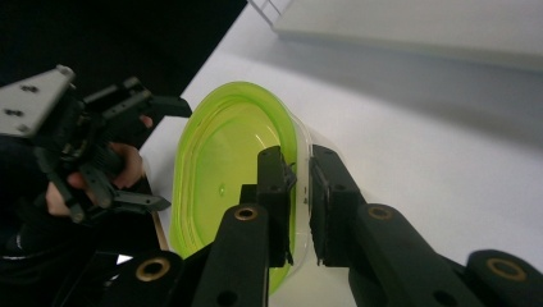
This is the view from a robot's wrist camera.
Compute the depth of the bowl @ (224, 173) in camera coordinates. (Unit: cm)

19.6 cm

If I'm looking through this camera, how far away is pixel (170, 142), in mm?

397 mm

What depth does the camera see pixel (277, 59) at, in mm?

311 mm

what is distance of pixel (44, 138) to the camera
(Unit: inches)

8.1 in

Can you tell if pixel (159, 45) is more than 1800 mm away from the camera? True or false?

False

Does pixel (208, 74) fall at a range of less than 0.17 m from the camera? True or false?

False

